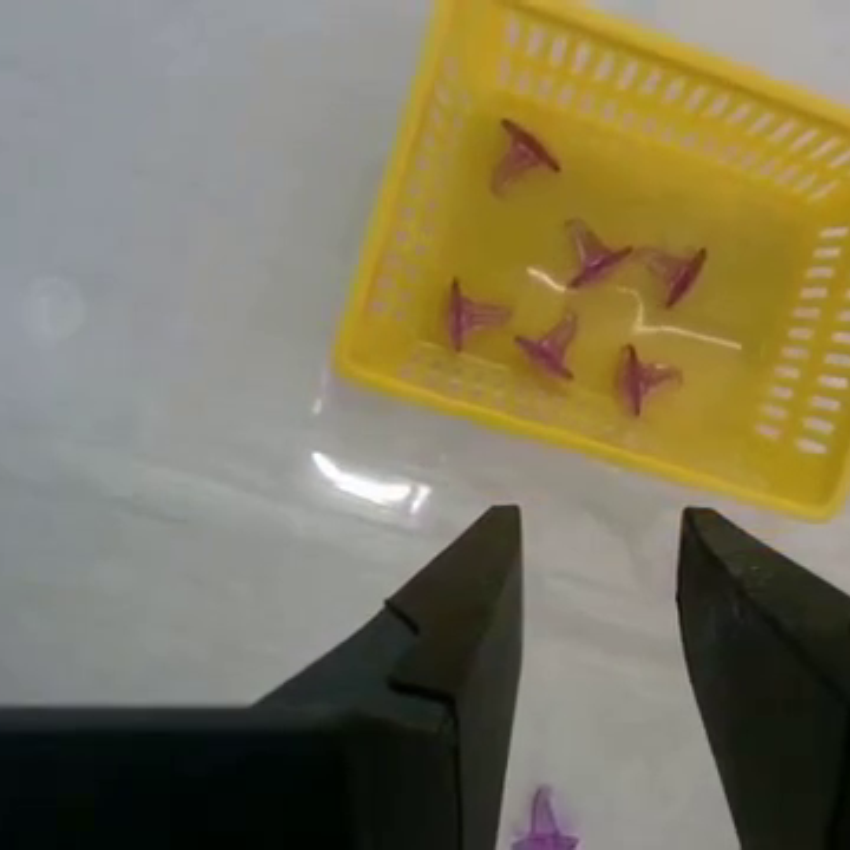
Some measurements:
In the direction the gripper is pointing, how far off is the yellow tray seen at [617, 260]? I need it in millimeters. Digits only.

170

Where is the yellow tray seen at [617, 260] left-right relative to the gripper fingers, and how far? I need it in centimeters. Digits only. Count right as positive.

+1.5

